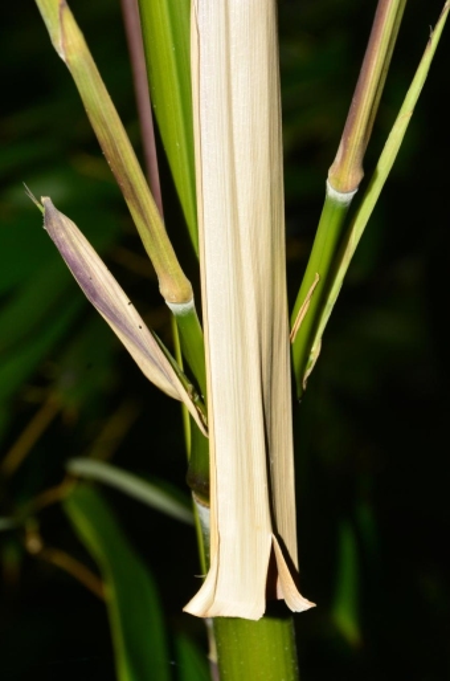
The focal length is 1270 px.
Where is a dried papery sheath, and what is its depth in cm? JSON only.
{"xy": [114, 306], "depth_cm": 23.3}
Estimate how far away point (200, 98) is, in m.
0.21
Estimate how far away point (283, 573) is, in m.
0.24
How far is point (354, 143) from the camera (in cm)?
22.6
